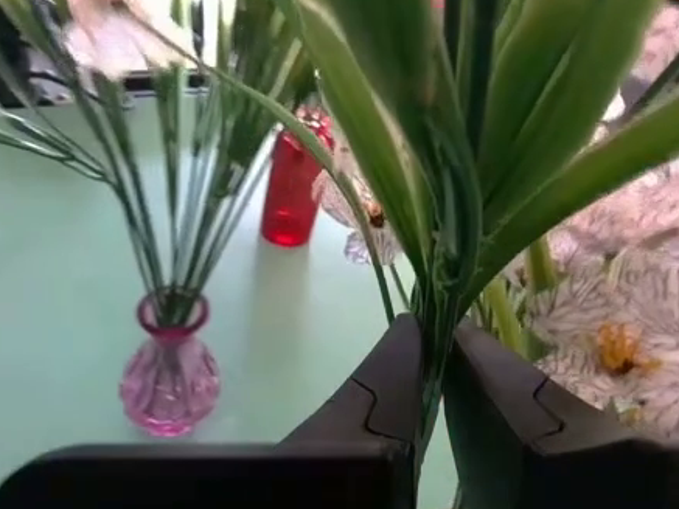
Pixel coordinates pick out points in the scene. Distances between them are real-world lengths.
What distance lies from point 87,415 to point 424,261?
327 mm

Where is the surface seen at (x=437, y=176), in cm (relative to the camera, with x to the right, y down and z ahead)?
(1.7, -1.4, 8.6)

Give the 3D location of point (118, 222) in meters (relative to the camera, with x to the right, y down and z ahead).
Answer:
(-0.198, -0.029, 0.477)

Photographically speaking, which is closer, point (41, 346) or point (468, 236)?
point (468, 236)

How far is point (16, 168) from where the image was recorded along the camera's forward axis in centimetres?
49.5

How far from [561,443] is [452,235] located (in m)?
0.045

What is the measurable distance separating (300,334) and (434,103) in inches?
14.58

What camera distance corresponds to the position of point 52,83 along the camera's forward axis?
1.869ft

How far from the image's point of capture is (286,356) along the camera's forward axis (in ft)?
1.364

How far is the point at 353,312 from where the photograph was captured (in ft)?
1.527

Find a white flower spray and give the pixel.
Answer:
(678, 297)

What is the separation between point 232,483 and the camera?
34 mm

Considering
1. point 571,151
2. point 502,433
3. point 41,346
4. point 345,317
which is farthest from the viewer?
point 345,317

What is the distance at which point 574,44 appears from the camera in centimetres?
7.7

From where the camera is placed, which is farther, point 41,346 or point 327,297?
point 327,297

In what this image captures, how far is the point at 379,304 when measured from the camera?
0.479m

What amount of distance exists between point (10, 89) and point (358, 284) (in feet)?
1.292

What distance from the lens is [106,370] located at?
0.373m
